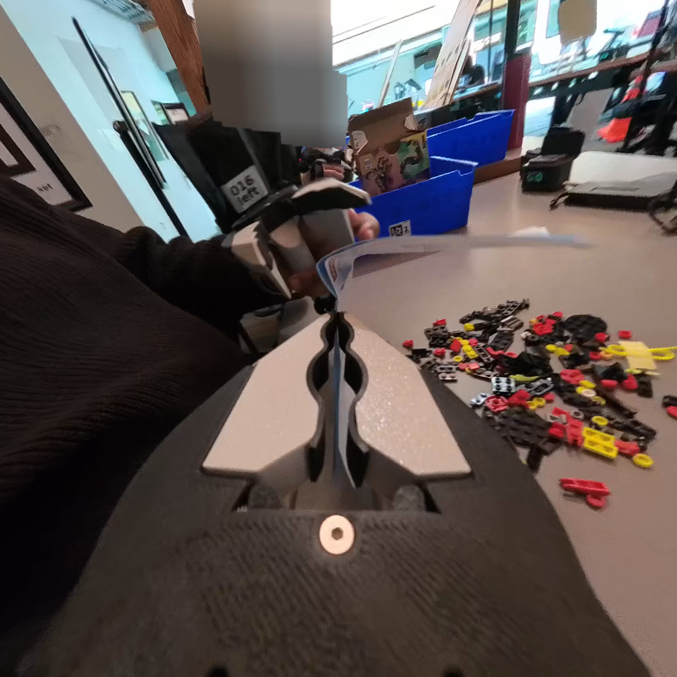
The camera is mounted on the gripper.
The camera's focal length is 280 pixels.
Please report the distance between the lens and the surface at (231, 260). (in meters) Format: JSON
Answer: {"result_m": 0.35}
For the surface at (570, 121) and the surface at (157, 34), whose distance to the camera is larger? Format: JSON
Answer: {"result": "surface at (157, 34)"}
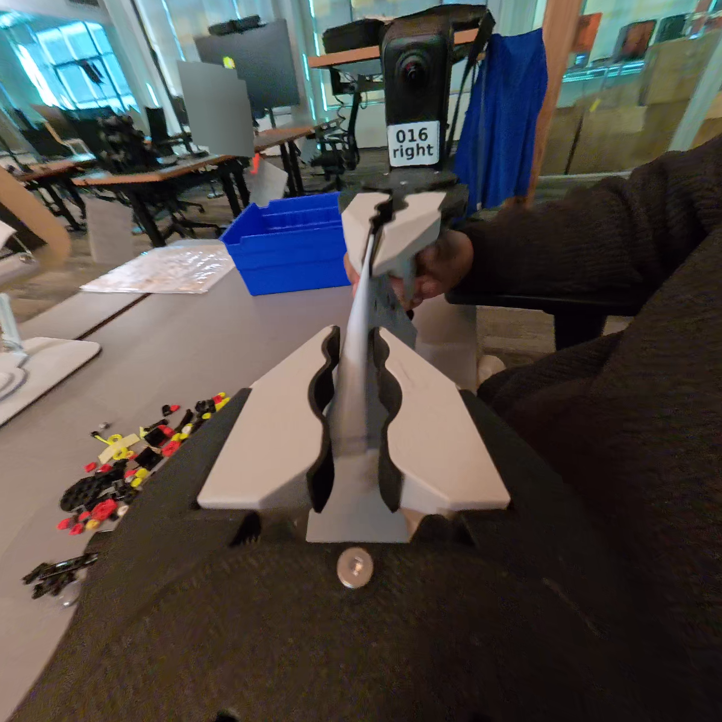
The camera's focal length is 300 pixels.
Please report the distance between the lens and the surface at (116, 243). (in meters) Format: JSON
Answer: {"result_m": 2.27}
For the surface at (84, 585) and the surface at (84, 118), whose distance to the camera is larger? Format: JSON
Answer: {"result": "surface at (84, 118)"}
